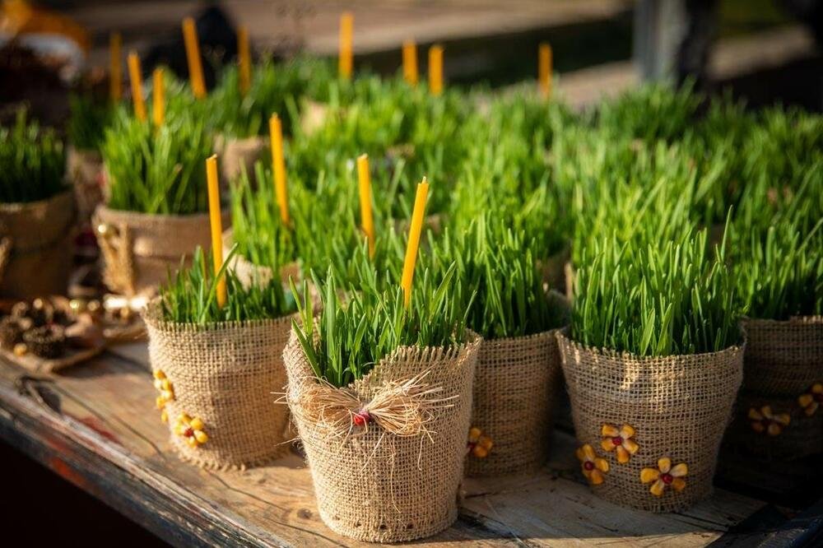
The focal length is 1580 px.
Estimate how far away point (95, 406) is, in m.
1.071
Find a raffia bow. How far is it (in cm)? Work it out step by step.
Location: (380, 411)
Endpoints: (293, 409), (453, 404)
Apparent size = sqrt((453 - 293)^2 + (409 - 404)^2) = 160 px
Real size: about 8.7 cm
Distance from the camera = focal length * real size / apparent size = 1580 * 8.7 / 160 = 85.9 cm
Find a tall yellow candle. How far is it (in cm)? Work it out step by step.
Location: (216, 225)
Endpoints: (212, 156), (222, 306)
Apparent size = sqrt((222 - 212)^2 + (306 - 156)^2) = 150 px
Real size: about 9.3 cm
Distance from the camera = focal length * real size / apparent size = 1580 * 9.3 / 150 = 98.0 cm
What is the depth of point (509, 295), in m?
0.947
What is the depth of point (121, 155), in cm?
120.5
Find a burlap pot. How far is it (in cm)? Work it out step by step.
Location: (384, 459)
Endpoints: (356, 538), (422, 349)
Apparent size = sqrt((422 - 356)^2 + (538 - 349)^2) = 200 px
Real size: about 11.2 cm
Distance from the camera = focal length * real size / apparent size = 1580 * 11.2 / 200 = 88.5 cm
